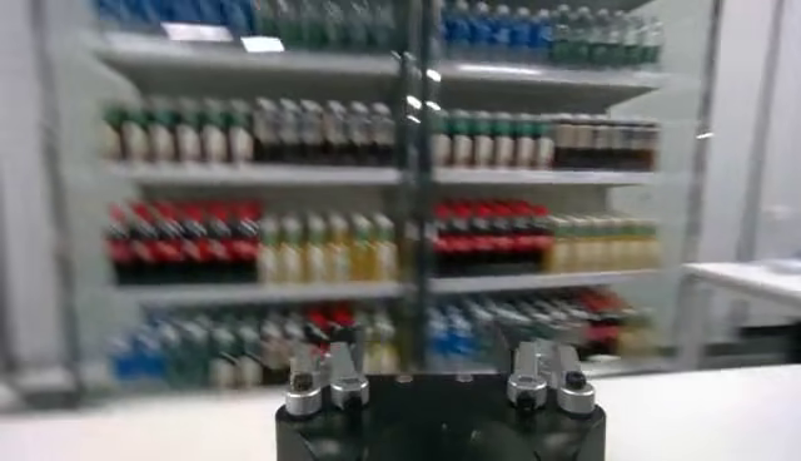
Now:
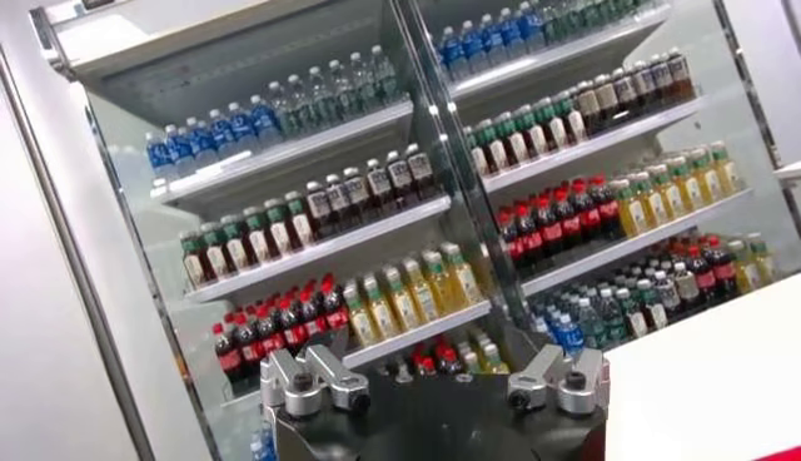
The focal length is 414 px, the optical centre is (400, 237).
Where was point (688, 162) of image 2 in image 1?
[623, 226]
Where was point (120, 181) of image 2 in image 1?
[47, 6]
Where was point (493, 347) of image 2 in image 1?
[389, 328]
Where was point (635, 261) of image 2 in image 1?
[543, 295]
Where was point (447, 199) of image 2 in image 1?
[397, 174]
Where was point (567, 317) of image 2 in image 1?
[468, 324]
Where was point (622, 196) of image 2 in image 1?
[556, 233]
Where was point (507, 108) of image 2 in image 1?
[487, 107]
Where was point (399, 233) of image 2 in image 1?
[341, 187]
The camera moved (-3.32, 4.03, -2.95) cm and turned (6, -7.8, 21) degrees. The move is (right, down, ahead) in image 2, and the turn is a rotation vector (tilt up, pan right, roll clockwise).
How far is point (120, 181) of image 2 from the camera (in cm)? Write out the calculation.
In image 1: (47, 6)
Lens distortion: small
Without the rotation = (47, 6) rotated by (-6, 7.8, -21) degrees = (101, 190)
Disparity in x = 101 − 120 = -19 px
Pixels from centre = 101 − 400 = -299 px
Depth = (focal length × move right − pixels from centre × move ahead) ÷ disparity = (414 × (-3.32) − (-299) × (-2.95)) ÷ (-19) = (-1374.48 − 882.05) ÷ (-19) = -2256.53 ÷ (-19) = 118.8 cm
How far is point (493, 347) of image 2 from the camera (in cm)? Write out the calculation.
In image 1: (389, 328)
Lens distortion: small
Without the rotation = (389, 328) rotated by (-6, 7.8, -21) degrees = (488, 362)
Disparity in y = 362 − 347 = 15 px
Pixels from centre = 362 − 237 = 125 px
Depth = (focal length × move down − pixels from centre × move ahead) ÷ disparity = (414 × 4.03 − 125 × (-2.95)) ÷ 15 = (1668.42 − (-368.75)) ÷ 15 = 2037.17 ÷ 15 = 135.8 cm
